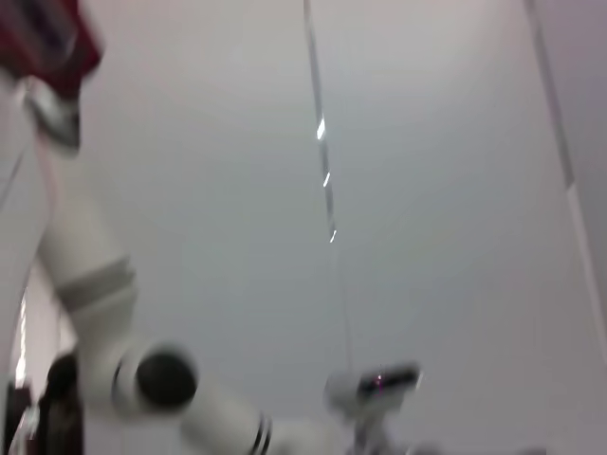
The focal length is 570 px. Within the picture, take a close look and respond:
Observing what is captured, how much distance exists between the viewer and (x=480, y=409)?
884 mm

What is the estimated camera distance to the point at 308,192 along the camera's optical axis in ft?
3.14

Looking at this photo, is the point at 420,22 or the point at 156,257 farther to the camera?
the point at 420,22

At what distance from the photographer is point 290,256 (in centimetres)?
92.5

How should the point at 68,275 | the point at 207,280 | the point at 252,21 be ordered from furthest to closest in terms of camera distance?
the point at 252,21, the point at 207,280, the point at 68,275

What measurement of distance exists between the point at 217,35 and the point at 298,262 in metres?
0.43

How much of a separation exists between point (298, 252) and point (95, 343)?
0.41 m

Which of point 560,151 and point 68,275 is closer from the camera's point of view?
point 68,275

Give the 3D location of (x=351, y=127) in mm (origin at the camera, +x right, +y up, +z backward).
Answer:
(72, 176, -996)

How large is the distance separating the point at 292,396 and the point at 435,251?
32.7cm

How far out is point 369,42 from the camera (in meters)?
1.05

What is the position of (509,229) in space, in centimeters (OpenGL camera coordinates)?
(33.4, -0.2, -96.5)

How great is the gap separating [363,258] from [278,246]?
5.52 inches

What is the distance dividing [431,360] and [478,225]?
0.24 m

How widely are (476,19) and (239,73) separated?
1.503 feet

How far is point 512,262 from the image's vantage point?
0.95m

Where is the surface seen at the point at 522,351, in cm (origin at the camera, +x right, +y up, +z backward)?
(33.4, -19.3, -91.1)

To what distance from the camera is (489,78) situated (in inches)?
41.36

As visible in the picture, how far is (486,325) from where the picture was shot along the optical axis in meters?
0.92

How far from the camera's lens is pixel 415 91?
1028mm

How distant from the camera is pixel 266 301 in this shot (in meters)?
0.90

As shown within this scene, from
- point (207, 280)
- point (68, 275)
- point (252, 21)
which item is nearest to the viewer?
point (68, 275)
